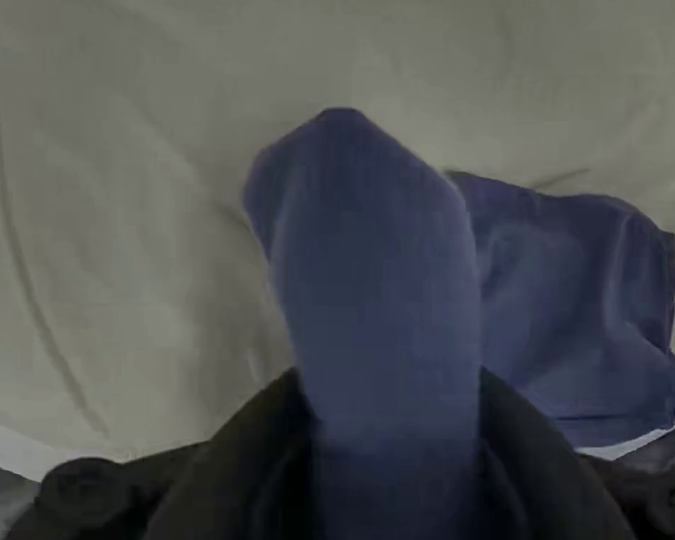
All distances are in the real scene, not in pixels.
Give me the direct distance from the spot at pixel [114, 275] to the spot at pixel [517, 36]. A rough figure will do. 15 in
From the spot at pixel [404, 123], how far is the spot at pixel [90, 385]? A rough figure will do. 11 in
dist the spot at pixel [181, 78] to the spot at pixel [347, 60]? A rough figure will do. 5 in
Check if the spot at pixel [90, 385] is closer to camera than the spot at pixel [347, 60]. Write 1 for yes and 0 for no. 1
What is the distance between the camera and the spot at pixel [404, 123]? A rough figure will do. 10 in
